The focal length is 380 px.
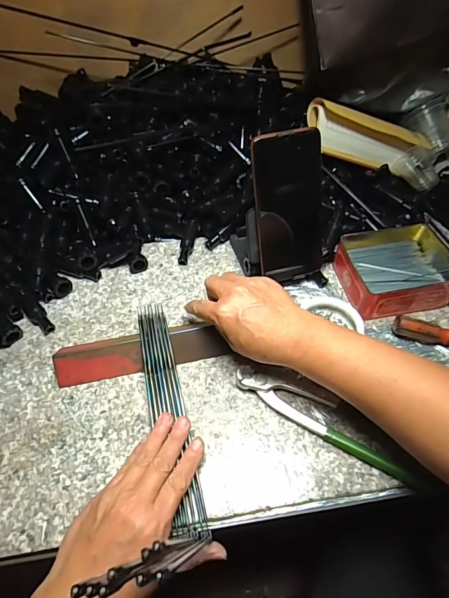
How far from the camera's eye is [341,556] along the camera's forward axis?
1.505 ft

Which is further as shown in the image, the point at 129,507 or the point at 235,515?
the point at 235,515

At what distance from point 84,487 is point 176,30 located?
1.989ft

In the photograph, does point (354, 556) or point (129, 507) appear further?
point (354, 556)

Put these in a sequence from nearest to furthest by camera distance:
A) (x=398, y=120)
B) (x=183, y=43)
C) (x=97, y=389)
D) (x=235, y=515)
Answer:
(x=235, y=515)
(x=97, y=389)
(x=183, y=43)
(x=398, y=120)

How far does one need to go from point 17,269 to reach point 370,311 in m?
0.437

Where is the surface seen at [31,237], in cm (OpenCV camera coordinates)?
(-25.2, -8.1, 50.1)

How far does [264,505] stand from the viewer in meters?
0.337

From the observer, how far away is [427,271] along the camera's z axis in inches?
19.44

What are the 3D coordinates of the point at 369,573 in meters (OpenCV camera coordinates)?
(0.168, 0.317, 0.443)

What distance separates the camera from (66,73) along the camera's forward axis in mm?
584

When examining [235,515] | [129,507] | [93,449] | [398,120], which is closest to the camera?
[129,507]

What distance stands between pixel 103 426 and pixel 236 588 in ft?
2.658

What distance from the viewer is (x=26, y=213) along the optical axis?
0.513m

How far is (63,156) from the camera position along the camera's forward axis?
1.744 feet

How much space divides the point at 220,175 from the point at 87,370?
1.023 feet

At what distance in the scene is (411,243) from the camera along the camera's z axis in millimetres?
514

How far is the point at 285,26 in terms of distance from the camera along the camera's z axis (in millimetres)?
577

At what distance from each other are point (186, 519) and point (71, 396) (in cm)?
17.2

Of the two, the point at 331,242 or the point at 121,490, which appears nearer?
the point at 121,490

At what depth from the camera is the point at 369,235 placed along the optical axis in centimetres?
48.8

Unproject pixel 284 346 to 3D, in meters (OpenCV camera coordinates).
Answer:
(0.054, 0.042, 0.344)

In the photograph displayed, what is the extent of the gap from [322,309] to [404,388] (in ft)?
0.555
